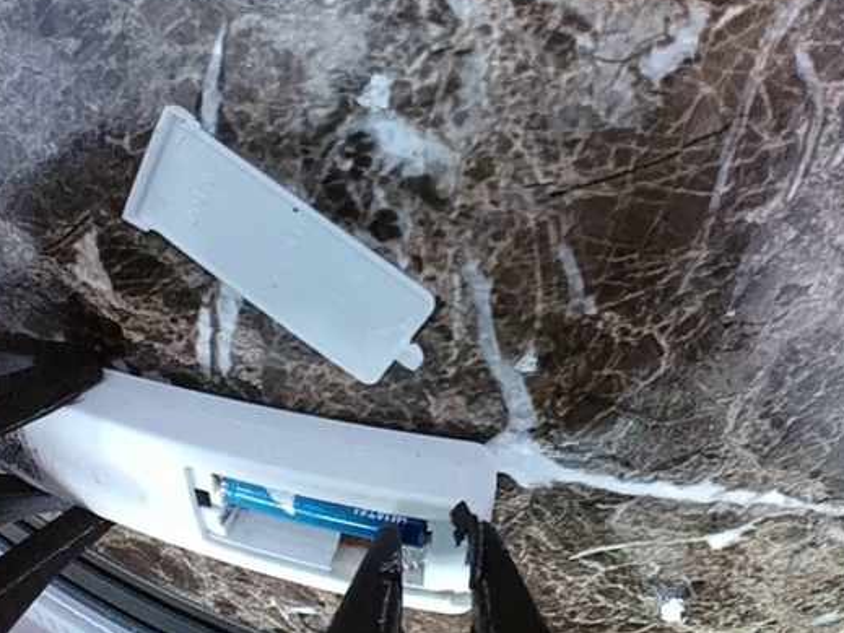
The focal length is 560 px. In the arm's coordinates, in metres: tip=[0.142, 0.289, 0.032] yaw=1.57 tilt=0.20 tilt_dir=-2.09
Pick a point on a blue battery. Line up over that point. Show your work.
Blue battery: at (363, 523)
Where the gripper would land: (452, 472)
Error right in the image ≈ -0.015 m
Error up in the image ≈ 0.001 m
Image right, in the arm's axes = (cos(yaw), sin(yaw)) = (cos(1.57), sin(1.57)) = (0.001, 1.000)
Image up, in the arm's axes = (-sin(yaw), cos(yaw)) = (-1.000, 0.001)
Move = error right · image right + error up · image up = -0.015 · (0.001, 1.000) + 0.001 · (-1.000, 0.001) = (-0.001, -0.015) m
Target = tip + move = (0.142, 0.289) + (-0.001, -0.015) = (0.141, 0.274) m
Length of the move = √((-0.001)² + (-0.015)²) = 0.015 m
Lined up already (within 0.02 m)? 0.015 < 0.02, so yes
